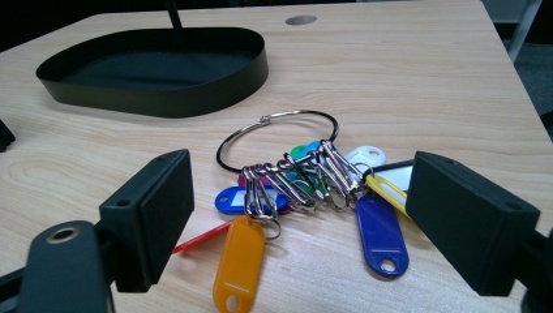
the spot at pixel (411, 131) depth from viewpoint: 21.2 centimetres
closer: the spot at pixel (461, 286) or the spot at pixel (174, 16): the spot at pixel (461, 286)
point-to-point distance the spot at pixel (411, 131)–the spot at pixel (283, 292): 15.0 centimetres
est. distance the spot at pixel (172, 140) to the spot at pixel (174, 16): 20.5 centimetres
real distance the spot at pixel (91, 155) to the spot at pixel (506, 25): 211.9 centimetres
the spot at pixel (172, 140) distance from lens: 24.3 centimetres
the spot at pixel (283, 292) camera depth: 13.6 centimetres
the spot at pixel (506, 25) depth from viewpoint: 158.9 centimetres
